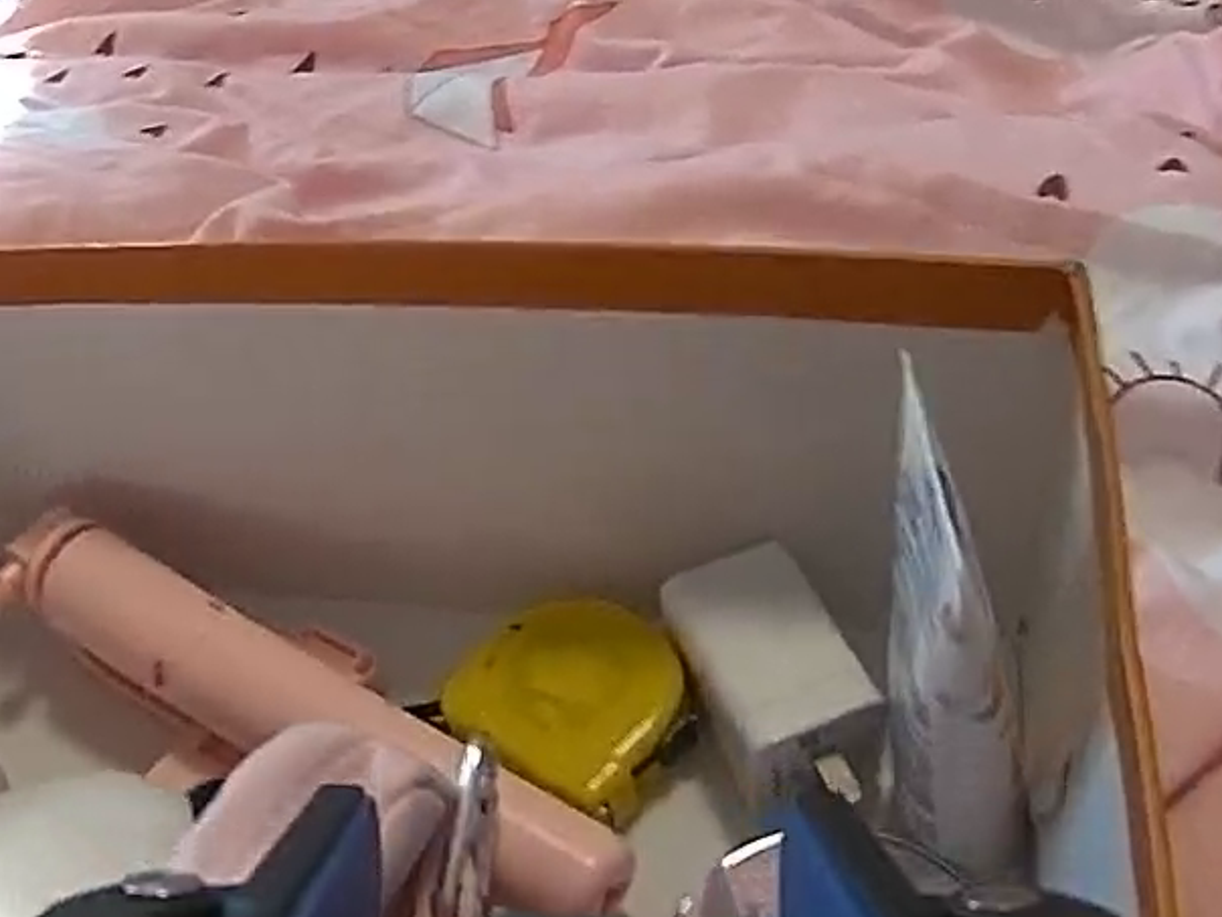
Prompt: How far back from the lens is the white power adapter, in centimetres? Reply in plain English.
Response: Along the camera's viewing axis, the white power adapter is 33.2 cm out.

Prompt: The white power adapter width, in centimetres? Reply in plain English.
Response: The breadth of the white power adapter is about 3.6 cm.

